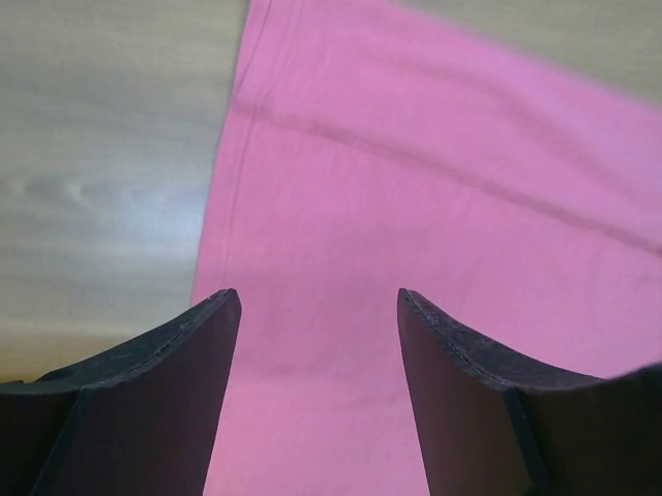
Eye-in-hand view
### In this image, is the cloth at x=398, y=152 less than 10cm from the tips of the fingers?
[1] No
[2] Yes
1

